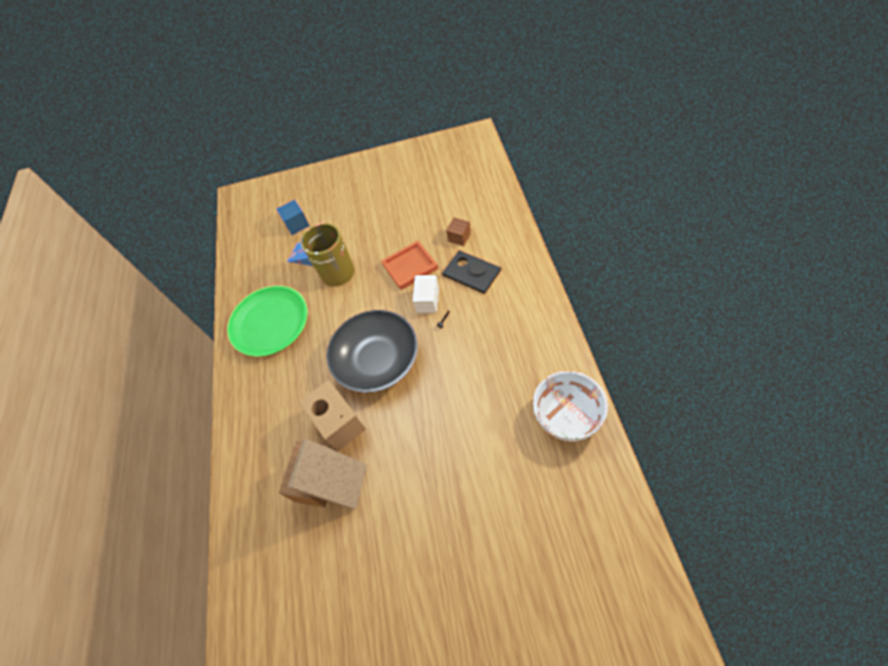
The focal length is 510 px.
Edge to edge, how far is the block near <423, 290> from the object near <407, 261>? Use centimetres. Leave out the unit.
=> 1.6
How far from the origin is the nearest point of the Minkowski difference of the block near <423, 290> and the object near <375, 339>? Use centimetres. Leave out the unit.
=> 3.0
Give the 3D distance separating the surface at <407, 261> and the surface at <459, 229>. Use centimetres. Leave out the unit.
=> 10.5
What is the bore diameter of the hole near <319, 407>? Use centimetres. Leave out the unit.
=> 2.5
